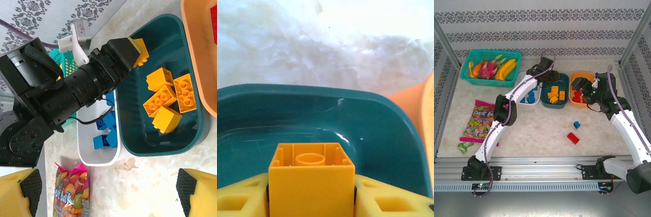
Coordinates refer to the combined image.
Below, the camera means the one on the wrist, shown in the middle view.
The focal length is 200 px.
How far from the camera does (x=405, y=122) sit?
13.7 cm

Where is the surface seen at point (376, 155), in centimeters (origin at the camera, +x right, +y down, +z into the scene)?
(4.1, 3.8, 16.5)

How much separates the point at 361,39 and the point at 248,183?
20.0 cm

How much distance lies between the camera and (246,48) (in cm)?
15.9

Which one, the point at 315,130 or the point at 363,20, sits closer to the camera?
the point at 315,130

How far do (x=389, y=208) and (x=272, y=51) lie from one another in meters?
0.147

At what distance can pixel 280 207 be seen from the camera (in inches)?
2.84

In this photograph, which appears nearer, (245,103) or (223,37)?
(245,103)

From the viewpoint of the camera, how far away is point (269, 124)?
0.492 ft

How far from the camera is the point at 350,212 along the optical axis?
2.97 inches

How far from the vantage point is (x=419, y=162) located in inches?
5.52

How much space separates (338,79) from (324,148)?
114 mm

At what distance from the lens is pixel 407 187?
0.145 meters

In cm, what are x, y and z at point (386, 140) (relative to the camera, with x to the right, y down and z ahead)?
(4.6, 2.4, 15.3)

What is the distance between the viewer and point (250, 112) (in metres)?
0.121

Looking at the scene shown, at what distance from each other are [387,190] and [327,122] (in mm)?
95

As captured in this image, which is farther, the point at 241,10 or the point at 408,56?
the point at 408,56
